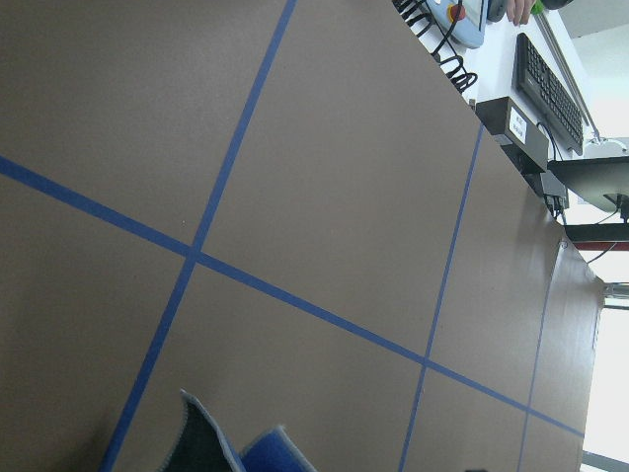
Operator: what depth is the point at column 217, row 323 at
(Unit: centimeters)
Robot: 40.6
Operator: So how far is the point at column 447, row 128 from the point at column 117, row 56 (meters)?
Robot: 0.482
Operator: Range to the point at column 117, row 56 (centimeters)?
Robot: 34.6
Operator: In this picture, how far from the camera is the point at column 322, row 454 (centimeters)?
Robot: 49.7
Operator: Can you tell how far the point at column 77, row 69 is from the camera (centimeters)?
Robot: 32.6
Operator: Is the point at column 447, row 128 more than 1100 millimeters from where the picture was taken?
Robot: no
